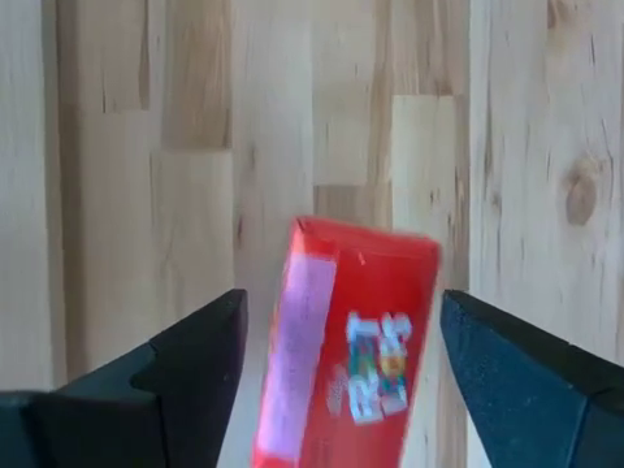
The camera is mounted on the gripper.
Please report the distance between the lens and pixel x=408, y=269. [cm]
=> 10.8 centimetres
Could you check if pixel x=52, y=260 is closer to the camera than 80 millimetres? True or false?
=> false
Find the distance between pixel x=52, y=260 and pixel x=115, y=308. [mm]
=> 52 millimetres
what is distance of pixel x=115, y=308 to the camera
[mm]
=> 230 millimetres
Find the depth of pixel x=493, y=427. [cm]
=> 8.3 centimetres
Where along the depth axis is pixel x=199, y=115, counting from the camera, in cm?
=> 22.9 centimetres
